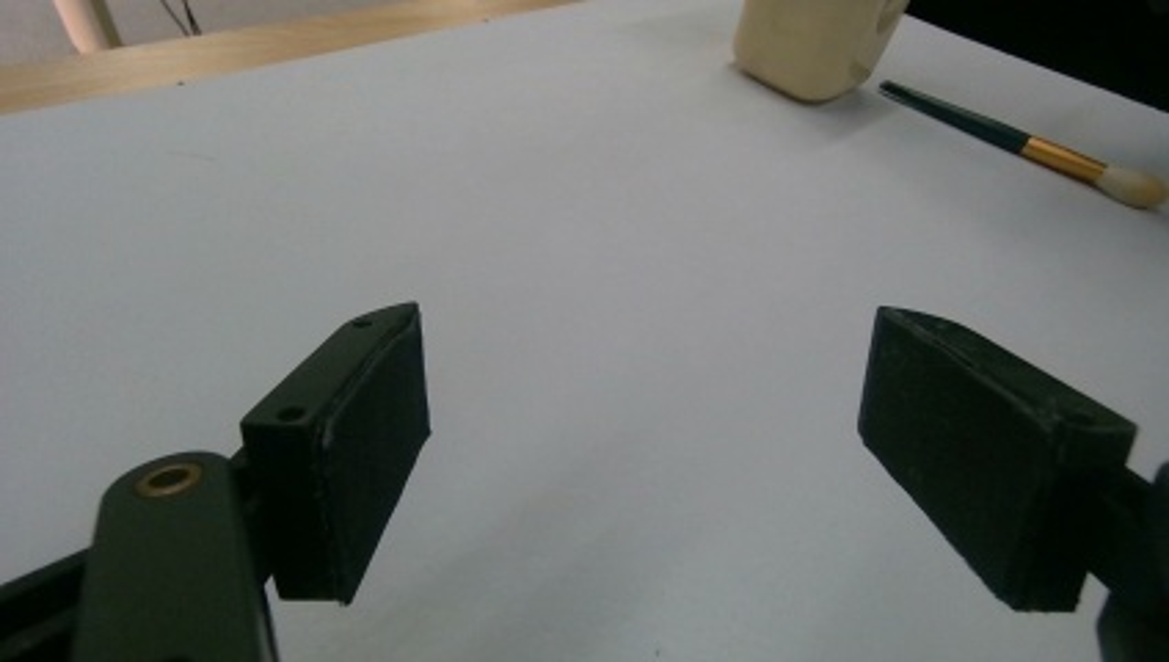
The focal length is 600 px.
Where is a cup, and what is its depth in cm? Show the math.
Location: (814, 48)
Endpoints: (734, 52), (883, 52)
Apparent size = 883 − 734 = 149 px
Physical size ≈ 9.6 cm
Distance = focal length × physical size ÷ apparent size = 600 × 9.6 ÷ 149 = 38.7 cm
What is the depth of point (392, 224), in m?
0.253
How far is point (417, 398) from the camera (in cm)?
9.2
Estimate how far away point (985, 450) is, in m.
0.078
